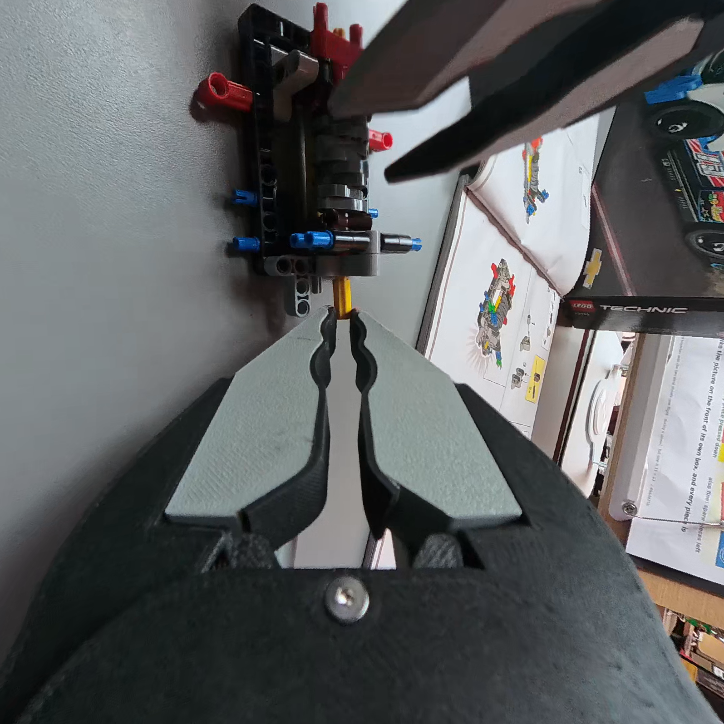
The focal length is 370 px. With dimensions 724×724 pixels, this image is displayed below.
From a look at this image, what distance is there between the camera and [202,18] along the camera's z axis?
4.46 inches

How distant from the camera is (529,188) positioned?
27.6 centimetres

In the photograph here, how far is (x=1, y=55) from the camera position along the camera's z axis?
84mm

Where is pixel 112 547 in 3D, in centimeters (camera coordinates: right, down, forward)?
(-4.1, 3.0, 5.9)

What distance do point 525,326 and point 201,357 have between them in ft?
0.874

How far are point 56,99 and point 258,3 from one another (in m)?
0.081

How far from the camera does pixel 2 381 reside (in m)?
0.094

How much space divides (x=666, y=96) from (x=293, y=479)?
53.5cm

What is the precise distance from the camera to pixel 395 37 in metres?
0.089

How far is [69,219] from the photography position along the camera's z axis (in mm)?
98

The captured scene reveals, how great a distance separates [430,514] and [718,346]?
448 mm

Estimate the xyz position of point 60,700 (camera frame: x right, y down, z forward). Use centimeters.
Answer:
(-3.4, 3.8, 4.1)

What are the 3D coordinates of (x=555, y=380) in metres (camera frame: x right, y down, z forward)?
(0.200, 0.018, 0.392)

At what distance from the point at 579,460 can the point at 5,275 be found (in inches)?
22.00

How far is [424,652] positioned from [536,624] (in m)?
0.015

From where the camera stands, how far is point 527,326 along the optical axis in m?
0.313

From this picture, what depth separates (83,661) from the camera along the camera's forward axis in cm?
4.4

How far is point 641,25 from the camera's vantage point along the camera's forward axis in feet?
0.343
